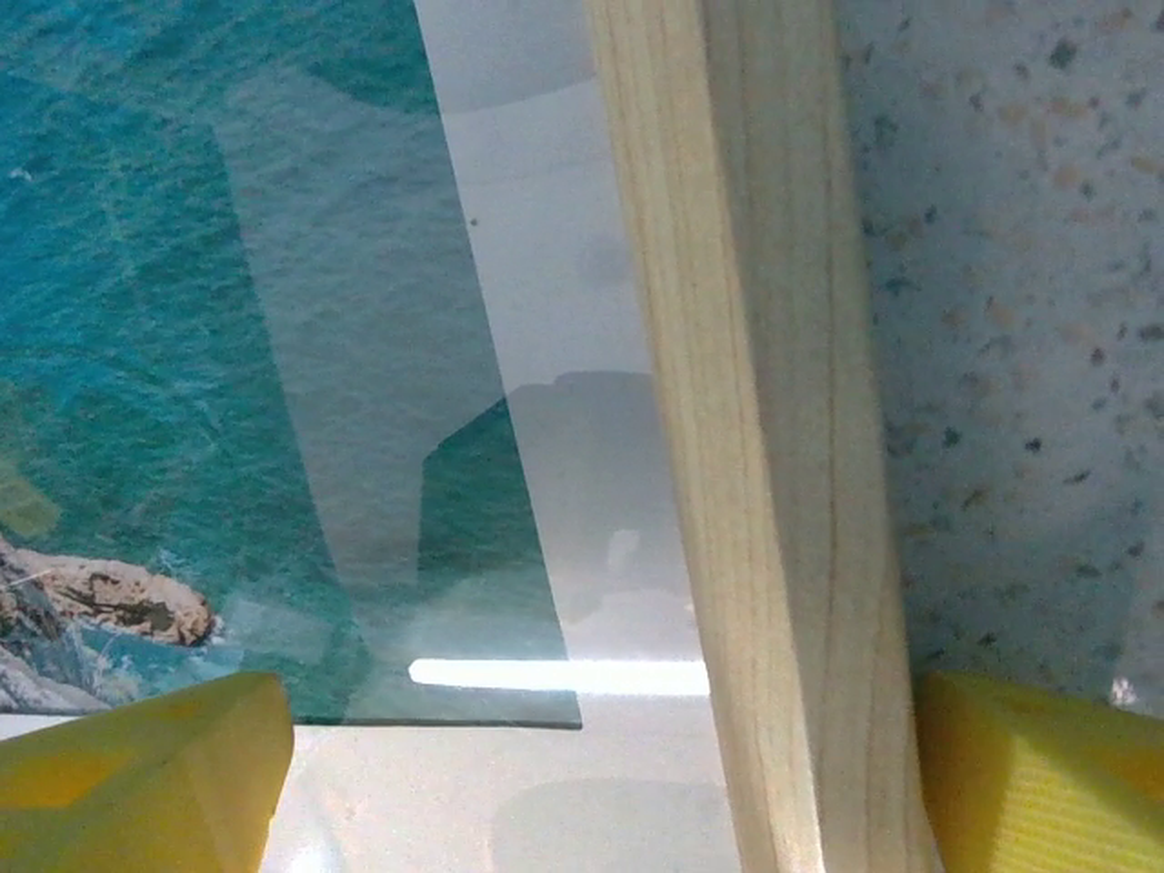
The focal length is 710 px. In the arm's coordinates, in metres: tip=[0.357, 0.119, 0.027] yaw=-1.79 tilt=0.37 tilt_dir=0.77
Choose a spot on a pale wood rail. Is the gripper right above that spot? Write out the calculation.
Pale wood rail: pixel (724, 108)
Spot straight below the gripper: (625, 650)
Error right in the picture ≈ 0.015 m
Error up in the picture ≈ 0.071 m
Picture right, in the arm's axes = (cos(yaw), sin(yaw)) = (cos(-1.79), sin(-1.79)) = (-0.217, -0.976)
Picture up, in the arm's axes = (-sin(yaw), cos(yaw)) = (0.976, -0.217)
Move = error right × picture right + error up × picture up = 0.015 × (-0.217, -0.976) + 0.071 × (0.976, -0.217) = (0.066, -0.030) m
Goal = tip + move = (0.357, 0.119) + (0.066, -0.030) = (0.423, 0.089) m
Length of the move = √(0.066² + (-0.030)²) = 0.072 m
Lined up (within 0.02 m)? 0.072 ≥ 0.02, so no
